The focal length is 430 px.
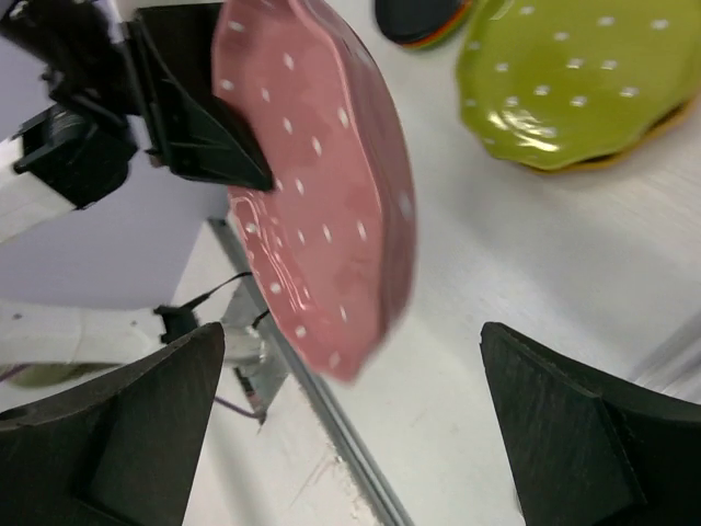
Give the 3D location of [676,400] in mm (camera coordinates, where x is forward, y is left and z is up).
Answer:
(78, -59, -25)

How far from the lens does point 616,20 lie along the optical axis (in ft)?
1.051

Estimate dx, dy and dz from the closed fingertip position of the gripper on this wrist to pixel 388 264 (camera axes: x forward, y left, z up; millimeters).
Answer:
(19, -15, 24)

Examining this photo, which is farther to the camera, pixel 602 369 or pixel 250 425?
pixel 250 425

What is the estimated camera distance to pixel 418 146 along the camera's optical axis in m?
0.482

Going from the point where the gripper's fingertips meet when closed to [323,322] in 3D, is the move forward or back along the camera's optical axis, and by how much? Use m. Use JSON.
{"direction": "forward", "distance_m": 0.095}

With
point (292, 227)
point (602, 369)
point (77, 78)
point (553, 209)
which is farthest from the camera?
point (553, 209)

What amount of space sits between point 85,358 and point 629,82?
1.989ft

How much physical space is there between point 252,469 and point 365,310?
1.914 feet

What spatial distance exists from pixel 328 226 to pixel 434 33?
0.327 meters

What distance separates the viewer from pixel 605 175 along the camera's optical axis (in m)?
0.342

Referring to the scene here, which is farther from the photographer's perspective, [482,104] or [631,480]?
[482,104]

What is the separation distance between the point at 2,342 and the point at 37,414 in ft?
1.564

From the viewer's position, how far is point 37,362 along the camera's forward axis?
1.544 ft

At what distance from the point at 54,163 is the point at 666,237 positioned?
45.9cm

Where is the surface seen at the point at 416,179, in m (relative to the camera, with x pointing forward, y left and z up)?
(0.481, -0.068, 0.097)

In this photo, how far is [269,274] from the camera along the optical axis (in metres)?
0.286

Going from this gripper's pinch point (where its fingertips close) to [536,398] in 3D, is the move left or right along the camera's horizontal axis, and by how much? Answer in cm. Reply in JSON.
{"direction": "right", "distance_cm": 4.6}

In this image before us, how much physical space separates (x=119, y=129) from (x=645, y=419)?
1.212ft

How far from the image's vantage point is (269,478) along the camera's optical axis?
63.2 centimetres

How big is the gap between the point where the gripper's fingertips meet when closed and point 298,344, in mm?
111

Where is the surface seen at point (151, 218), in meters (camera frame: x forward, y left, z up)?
(0.796, 0.379, 0.088)

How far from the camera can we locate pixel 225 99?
25.8 cm

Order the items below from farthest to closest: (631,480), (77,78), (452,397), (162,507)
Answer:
(452,397) > (77,78) > (162,507) > (631,480)

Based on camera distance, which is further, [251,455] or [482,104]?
[251,455]

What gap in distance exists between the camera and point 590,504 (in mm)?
81

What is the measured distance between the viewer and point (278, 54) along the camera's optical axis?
0.215 m
